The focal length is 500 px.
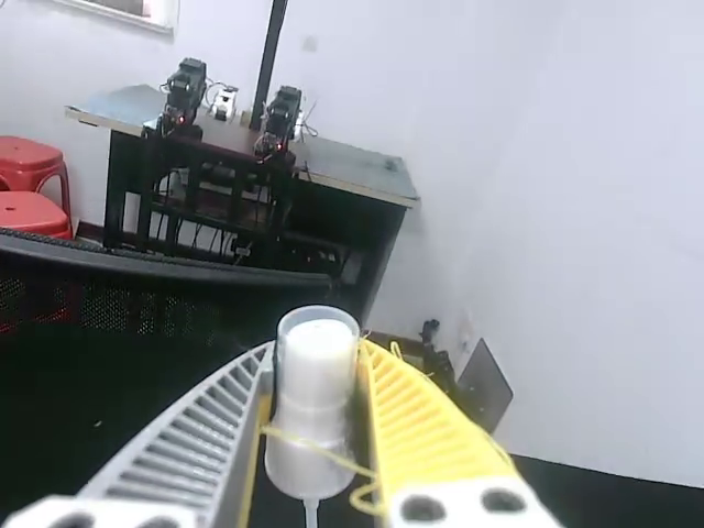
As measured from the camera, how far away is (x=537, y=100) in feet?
5.573

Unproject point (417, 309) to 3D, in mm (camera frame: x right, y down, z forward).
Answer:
(339, 226, 2152)

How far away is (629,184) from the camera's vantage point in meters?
1.131

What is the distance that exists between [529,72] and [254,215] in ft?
3.625

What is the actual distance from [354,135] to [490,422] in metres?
1.157

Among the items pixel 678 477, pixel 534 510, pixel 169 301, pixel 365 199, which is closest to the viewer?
pixel 534 510

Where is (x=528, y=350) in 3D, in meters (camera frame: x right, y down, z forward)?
(0.518, 0.254, 1.368)

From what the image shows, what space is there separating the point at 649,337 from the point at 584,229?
14.25 inches

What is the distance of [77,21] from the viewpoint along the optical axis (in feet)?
6.226

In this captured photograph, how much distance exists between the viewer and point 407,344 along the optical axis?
2.097 metres

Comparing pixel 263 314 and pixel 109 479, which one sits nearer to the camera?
pixel 109 479

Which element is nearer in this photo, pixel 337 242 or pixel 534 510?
pixel 534 510

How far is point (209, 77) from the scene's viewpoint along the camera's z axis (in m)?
1.973

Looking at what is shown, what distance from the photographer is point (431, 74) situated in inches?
73.18

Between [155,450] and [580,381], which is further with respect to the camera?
[580,381]

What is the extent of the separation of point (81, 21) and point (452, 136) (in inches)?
58.02

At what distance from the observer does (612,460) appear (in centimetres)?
98.7

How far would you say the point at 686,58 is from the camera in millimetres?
1043

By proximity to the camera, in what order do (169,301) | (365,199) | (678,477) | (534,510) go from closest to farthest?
(534,510)
(169,301)
(678,477)
(365,199)

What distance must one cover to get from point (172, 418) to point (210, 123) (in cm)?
182.7

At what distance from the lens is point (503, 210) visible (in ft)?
5.739

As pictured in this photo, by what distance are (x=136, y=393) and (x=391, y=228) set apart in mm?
1392

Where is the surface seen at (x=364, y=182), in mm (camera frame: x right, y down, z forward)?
(87, -254, 1685)
